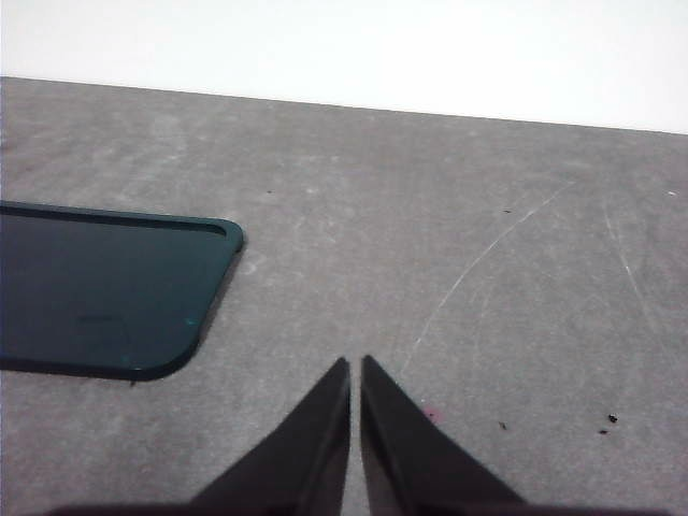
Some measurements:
**Question:** Which has the larger distance to the camera, point (297, 305) or point (146, 376)?
**Answer:** point (297, 305)

**Question:** Okay, how far behind point (350, 139) does point (94, 84) sit? No need to be exact.
**Answer:** 100 mm

**Question:** What's the depth of point (280, 140) in this frame? No need to be exact.
**Answer:** 561 mm

**Question:** Is point (112, 458) or is point (56, 22) the farther one from the camera?
**Answer:** point (56, 22)

**Question:** How far is it from point (297, 305) over to point (350, 139)? No need to be exact.
**Answer:** 316 mm

**Question:** Give me the direct distance from point (146, 376) to point (112, 458). No need to be exact.
**Answer:** 47 mm

**Question:** Using depth, how far is point (94, 84) from point (280, 140)? No need to be exact.
**Answer:** 321 mm

